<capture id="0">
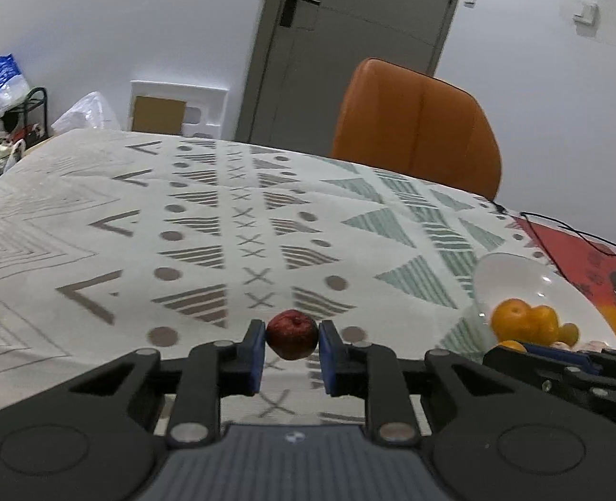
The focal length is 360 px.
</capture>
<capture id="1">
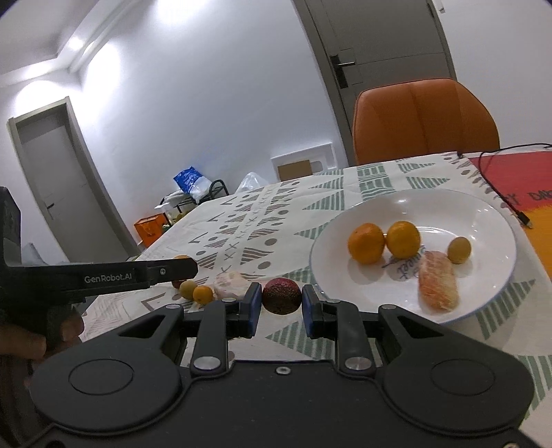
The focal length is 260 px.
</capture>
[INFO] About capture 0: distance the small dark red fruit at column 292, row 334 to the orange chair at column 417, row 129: 30.1 inches
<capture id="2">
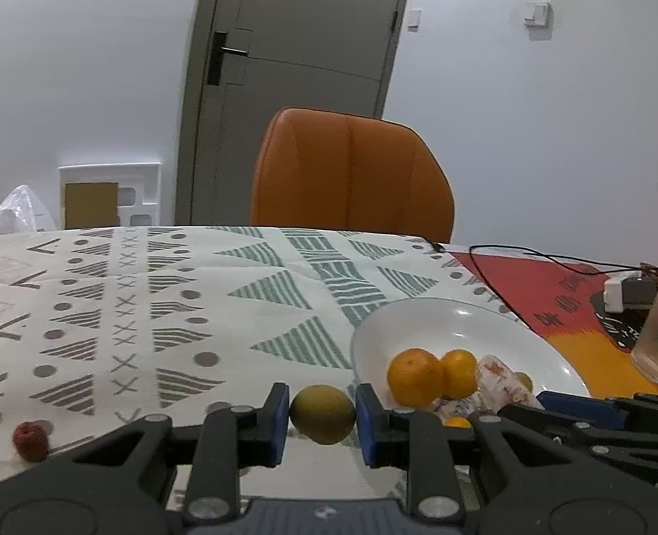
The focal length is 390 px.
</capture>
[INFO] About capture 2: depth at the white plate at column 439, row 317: 13.7 inches
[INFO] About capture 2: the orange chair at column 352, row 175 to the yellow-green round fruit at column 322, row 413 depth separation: 28.2 inches
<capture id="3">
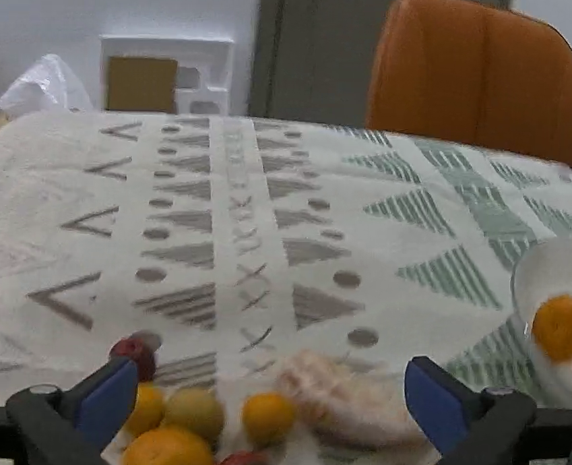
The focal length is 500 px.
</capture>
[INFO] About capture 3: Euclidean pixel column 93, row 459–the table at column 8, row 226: 12.5 inches
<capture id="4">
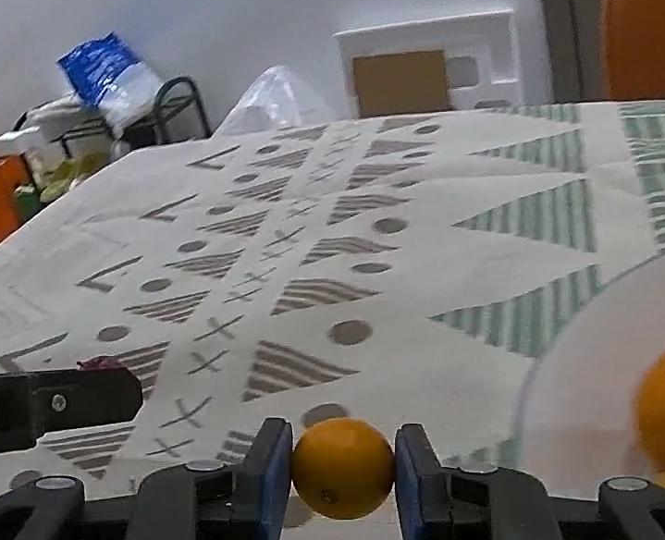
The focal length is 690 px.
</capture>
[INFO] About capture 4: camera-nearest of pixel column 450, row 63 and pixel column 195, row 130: pixel column 450, row 63
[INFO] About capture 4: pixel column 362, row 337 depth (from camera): 11.8 inches
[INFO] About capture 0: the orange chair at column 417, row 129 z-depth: 30.7 inches
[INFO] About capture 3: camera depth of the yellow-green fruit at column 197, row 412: 8.3 inches
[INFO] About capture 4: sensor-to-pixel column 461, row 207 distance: 14.8 inches
